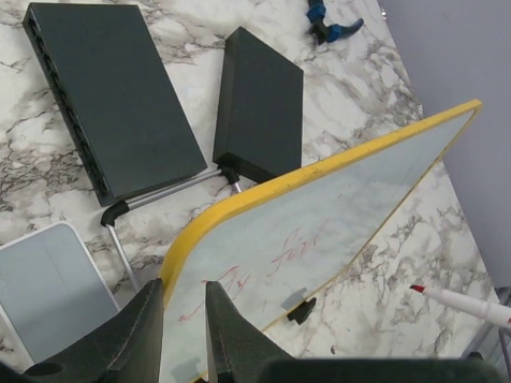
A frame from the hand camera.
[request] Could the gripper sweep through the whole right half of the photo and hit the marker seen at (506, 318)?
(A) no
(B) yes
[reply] (B) yes
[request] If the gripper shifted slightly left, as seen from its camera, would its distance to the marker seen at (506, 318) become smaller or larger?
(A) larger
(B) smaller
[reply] (A) larger
